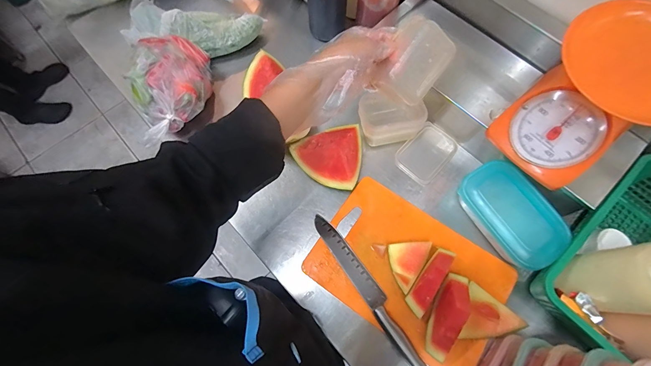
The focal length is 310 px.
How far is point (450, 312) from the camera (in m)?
0.426
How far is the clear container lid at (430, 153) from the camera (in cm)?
57.2
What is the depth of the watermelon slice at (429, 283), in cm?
45.8
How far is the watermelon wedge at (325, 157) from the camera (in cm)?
54.0
